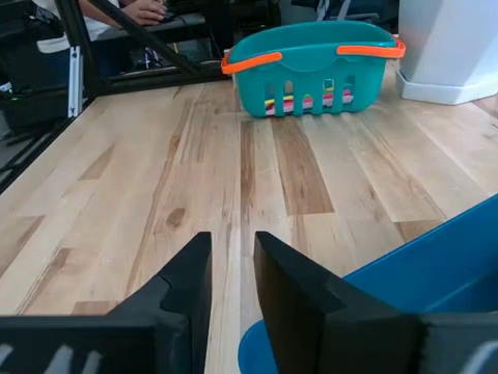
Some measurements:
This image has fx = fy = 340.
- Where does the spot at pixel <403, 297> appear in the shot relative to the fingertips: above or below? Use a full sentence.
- The spot at pixel <403, 297> appears below the fingertips in the shot.
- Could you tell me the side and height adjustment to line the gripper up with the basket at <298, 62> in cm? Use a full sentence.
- Getting the TCP in line with the basket at <298, 62> takes 11.2 cm right and 5.3 cm up.
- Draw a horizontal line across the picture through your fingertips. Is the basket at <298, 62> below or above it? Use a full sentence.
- In the picture, the basket at <298, 62> is above the fingertips.
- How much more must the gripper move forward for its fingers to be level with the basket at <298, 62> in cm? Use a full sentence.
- Counting only the direction the gripper points, the basket at <298, 62> is ahead of the jaw tips by 37.4 cm.
